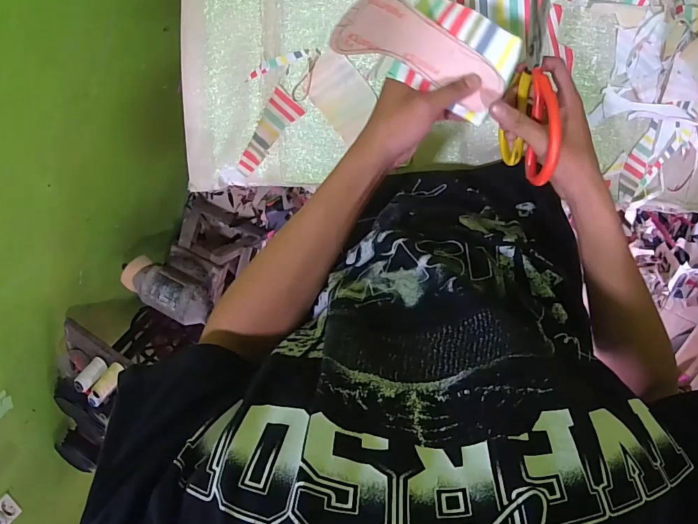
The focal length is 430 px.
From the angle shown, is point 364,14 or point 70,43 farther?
point 70,43

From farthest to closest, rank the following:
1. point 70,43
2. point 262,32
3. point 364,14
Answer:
point 70,43 > point 262,32 > point 364,14

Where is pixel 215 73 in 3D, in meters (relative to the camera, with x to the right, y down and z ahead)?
(-0.210, -0.272, 0.577)

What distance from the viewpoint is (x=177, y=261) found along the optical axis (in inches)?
48.44

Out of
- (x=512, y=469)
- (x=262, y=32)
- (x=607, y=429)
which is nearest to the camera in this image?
(x=512, y=469)

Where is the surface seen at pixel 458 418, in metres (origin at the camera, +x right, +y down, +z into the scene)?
(0.058, 0.088, 0.222)

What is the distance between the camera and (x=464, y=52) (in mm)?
350

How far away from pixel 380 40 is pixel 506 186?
0.235 metres

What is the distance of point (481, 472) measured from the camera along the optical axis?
0.616ft

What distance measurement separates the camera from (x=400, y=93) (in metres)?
0.361

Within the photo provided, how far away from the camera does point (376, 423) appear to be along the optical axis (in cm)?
22.3

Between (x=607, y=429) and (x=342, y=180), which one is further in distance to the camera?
(x=342, y=180)

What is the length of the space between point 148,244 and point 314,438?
1.492 m

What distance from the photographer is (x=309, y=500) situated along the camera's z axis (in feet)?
0.586

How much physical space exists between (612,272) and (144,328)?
1.371 meters

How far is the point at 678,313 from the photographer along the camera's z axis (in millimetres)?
1287

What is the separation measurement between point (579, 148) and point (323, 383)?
29.5 cm

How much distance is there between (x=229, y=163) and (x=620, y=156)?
0.585 metres

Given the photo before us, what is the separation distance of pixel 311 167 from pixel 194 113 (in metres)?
0.211

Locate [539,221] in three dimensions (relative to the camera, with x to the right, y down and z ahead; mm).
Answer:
(203, -41, 424)

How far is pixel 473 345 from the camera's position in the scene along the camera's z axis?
0.869 feet

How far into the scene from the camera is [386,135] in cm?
36.9
